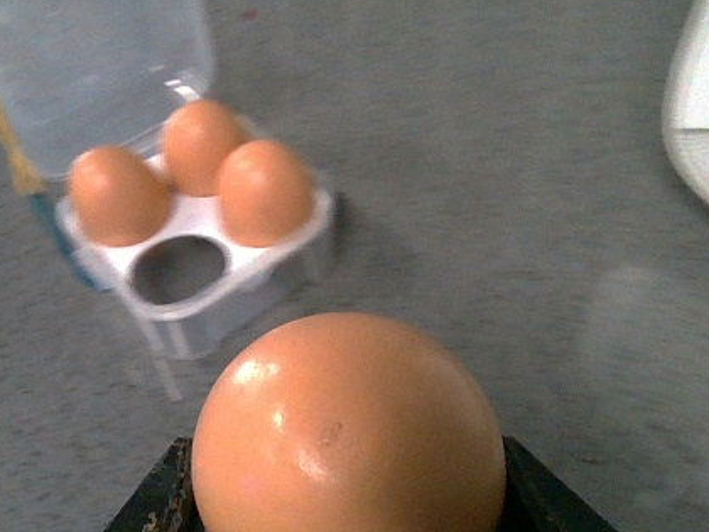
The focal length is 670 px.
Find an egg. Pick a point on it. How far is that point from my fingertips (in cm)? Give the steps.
Where the fingertips would meet: pixel (325, 462), depth ≈ 10.0 cm
Egg: pixel (348, 446), depth ≈ 7.7 cm
Forward = object depth - fingertip depth = 7.7 - 10.0 = -2.3 cm
Right of the fingertips ≈ 0.1 cm
Down from the fingertips ≈ -0.7 cm
Distance = √(forward² + right² + down²) = √((-2.3)² + 0.1² + (-0.7)²) = 2.4 cm
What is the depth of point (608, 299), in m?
0.280
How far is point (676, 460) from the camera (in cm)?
23.3
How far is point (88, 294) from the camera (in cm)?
32.0
